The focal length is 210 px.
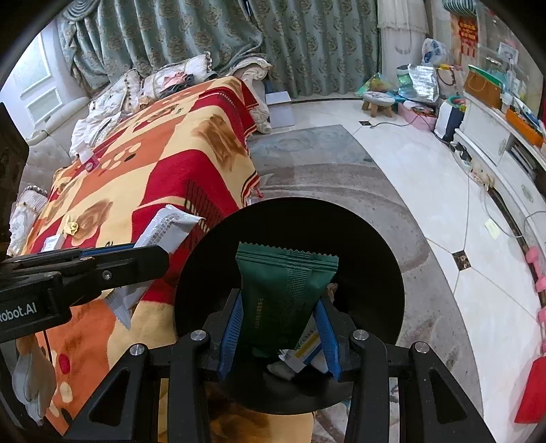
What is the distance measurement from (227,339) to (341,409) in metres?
0.601

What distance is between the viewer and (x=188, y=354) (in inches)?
2.49

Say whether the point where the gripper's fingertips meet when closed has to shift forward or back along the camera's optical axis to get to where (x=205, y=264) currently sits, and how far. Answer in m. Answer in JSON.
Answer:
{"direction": "forward", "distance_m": 0.080}

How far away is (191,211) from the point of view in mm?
247

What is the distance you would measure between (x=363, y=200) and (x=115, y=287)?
0.880 meters

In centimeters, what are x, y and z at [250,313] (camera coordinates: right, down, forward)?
(-1.3, 4.0, 11.4)

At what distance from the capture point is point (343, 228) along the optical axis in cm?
20.6

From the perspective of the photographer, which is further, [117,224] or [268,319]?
[117,224]

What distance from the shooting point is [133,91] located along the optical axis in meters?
1.156

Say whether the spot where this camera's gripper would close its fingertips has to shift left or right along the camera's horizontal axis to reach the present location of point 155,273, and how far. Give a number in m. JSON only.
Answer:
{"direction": "left", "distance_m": 0.067}

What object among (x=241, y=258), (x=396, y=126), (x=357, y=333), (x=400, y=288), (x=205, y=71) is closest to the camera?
(x=357, y=333)

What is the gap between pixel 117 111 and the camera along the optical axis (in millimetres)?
1135

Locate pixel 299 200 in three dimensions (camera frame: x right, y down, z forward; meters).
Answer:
(0.025, -0.043, 0.212)

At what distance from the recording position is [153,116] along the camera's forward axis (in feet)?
1.847

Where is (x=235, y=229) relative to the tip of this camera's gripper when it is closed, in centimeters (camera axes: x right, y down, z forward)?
(-4.3, -5.0, 9.3)

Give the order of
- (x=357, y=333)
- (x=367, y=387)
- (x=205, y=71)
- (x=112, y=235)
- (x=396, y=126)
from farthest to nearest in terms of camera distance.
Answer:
(x=396, y=126) → (x=205, y=71) → (x=112, y=235) → (x=357, y=333) → (x=367, y=387)

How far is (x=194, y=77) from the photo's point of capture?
103.7 centimetres

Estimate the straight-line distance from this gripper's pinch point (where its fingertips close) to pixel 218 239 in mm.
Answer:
112

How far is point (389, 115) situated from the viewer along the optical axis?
124.7cm

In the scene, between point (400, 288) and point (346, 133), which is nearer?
point (400, 288)

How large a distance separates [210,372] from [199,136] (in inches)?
15.41

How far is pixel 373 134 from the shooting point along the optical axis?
1.122 meters

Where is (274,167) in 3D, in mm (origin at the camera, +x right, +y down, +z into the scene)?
(-3, -378, 1025)

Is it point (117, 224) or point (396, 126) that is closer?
point (117, 224)

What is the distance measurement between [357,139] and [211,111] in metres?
0.978

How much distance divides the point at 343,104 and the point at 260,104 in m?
0.905
